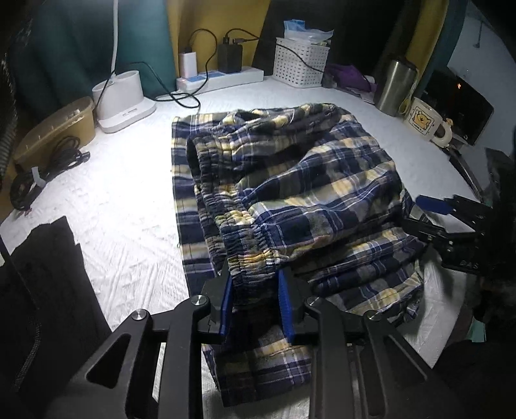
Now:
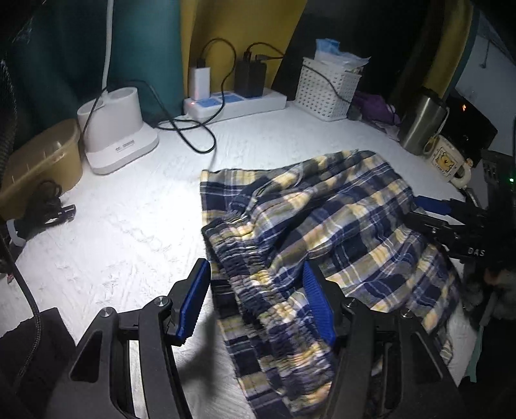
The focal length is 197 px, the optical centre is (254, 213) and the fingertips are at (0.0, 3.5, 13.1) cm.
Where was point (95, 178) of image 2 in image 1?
[106, 135]
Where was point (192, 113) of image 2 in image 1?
[182, 88]
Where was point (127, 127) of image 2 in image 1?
[131, 99]
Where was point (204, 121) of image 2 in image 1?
[192, 92]
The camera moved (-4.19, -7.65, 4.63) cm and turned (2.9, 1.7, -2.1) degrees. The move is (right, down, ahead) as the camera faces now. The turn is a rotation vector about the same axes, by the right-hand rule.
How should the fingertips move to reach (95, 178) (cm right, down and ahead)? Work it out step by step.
In image 1: (106, 135)
Lens distortion: too large to triangulate
Estimated depth ≈ 17.9 cm
Right of the camera ≈ -19.3 cm
Down from the camera ≈ -4.3 cm
From the fingertips = (right, down, depth) − fingertips = (-19.3, -4.3, 17.9) − (0.0, 3.5, 13.1) = (-19.3, -7.8, 4.8) cm
Is that point where the fingertips would close? no
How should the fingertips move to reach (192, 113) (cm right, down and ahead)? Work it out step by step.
In image 1: (182, 88)
Lens distortion: too large to triangulate
Estimated depth ≈ 27.2 cm
Right of the camera ≈ -9.9 cm
Down from the camera ≈ -15.9 cm
From the fingertips = (right, down, depth) − fingertips = (-9.9, -15.9, 27.2) − (0.0, 3.5, 13.1) = (-9.9, -19.4, 14.1) cm
Is that point where the fingertips would close? no
